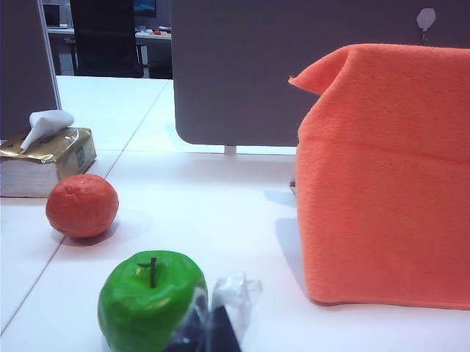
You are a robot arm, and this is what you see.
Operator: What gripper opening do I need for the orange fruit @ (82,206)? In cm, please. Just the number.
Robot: 7.1
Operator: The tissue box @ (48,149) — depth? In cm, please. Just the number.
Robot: 46.3
